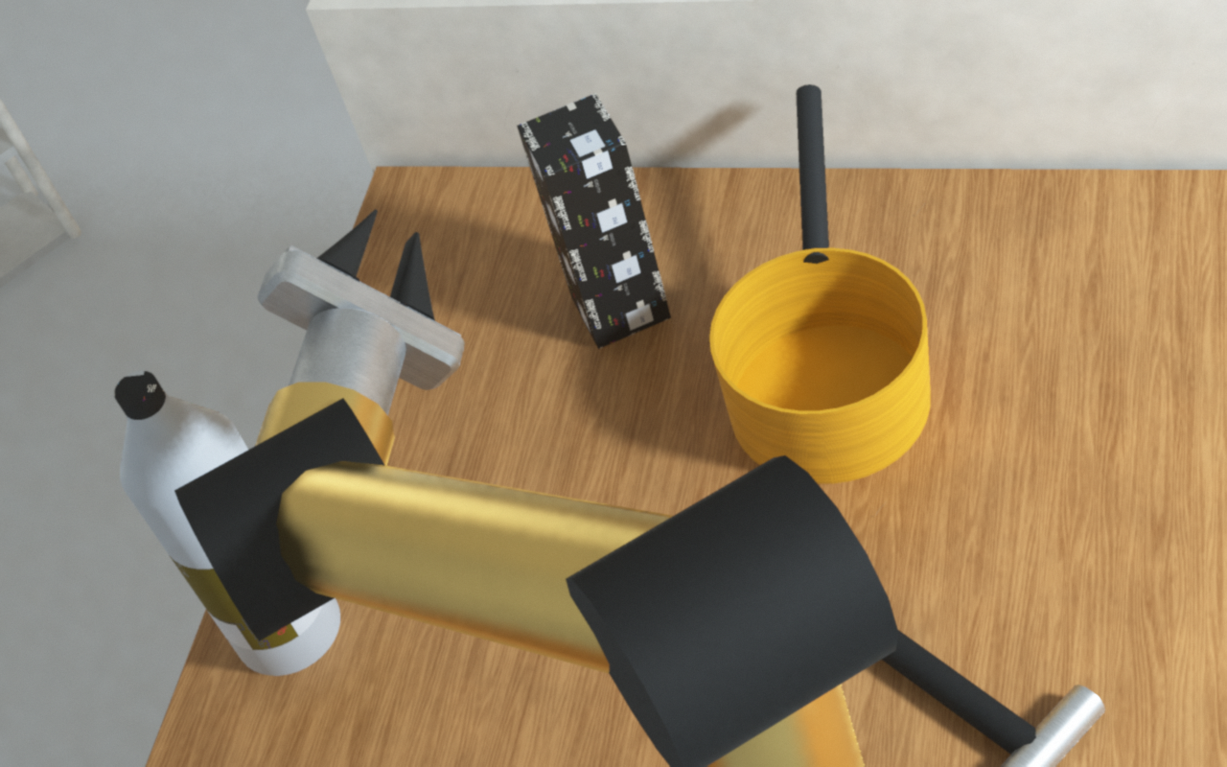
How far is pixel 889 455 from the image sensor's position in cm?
142.4

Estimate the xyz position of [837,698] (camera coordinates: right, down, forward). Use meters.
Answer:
(0.100, 0.141, 0.805)

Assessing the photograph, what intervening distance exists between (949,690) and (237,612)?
52.6cm

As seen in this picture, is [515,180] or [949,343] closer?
[949,343]

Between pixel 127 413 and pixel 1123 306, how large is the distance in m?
0.801

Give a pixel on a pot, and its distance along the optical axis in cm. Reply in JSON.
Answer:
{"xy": [822, 344], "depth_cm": 151.9}

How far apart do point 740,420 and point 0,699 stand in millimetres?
1534

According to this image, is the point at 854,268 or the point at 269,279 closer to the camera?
the point at 269,279

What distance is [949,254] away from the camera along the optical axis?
1559 mm

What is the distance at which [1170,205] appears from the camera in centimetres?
154.6

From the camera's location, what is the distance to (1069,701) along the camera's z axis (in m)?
1.249

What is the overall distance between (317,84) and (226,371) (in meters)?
0.666

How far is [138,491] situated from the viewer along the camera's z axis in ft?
4.089

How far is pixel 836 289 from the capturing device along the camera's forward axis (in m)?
1.494

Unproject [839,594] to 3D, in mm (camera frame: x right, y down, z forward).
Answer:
(93, 87, 739)

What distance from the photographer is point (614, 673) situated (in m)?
0.796

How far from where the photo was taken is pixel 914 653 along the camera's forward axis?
1296 millimetres

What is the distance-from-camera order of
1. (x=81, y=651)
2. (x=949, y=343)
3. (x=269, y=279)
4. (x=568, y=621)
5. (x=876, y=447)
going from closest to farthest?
(x=568, y=621) → (x=269, y=279) → (x=876, y=447) → (x=949, y=343) → (x=81, y=651)
